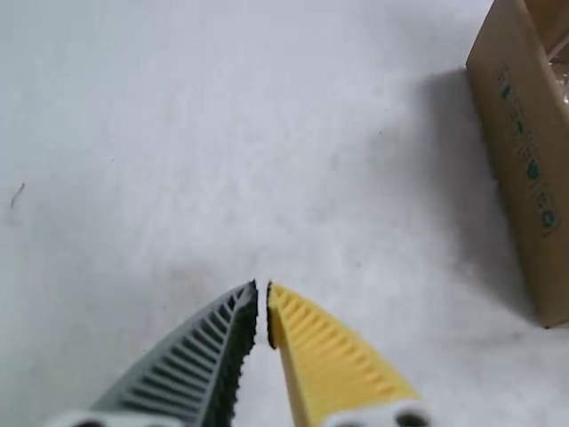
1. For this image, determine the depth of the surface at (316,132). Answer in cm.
23.3 cm.
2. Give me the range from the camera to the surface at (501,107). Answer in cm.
20.3 cm.
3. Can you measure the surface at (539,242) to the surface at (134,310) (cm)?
18.4 cm.
